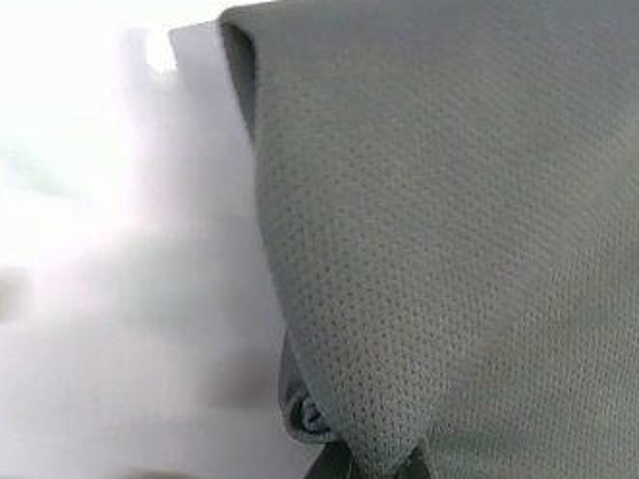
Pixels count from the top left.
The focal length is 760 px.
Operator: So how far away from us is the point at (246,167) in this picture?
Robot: 5.3 in
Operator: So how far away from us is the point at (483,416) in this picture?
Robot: 5.8 in
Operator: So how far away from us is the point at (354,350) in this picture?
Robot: 4.9 in
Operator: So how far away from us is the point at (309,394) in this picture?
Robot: 5.0 in
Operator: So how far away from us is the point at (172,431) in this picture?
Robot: 5.5 in
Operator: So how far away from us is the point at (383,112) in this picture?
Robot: 5.2 in
